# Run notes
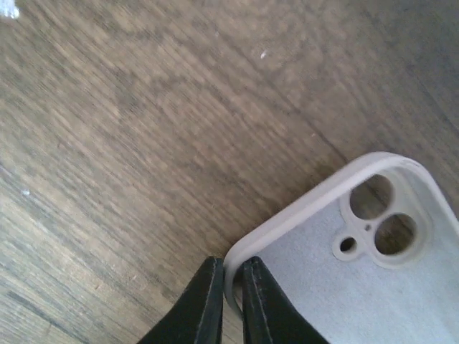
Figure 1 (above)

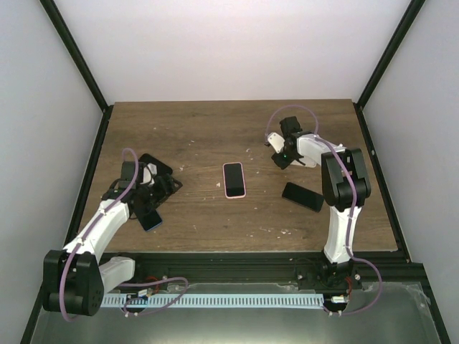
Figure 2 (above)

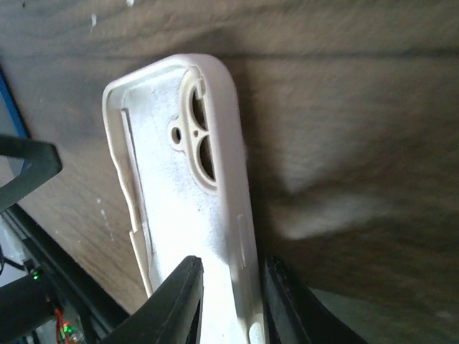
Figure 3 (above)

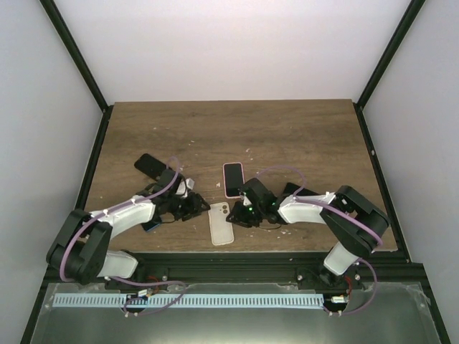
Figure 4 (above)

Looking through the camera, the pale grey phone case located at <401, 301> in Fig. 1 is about 4 in away.
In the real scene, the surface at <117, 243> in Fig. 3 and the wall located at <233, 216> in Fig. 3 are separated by 5 in, point to point.
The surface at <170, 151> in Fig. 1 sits 4 in from the camera.
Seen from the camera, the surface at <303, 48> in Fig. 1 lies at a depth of 4 in.
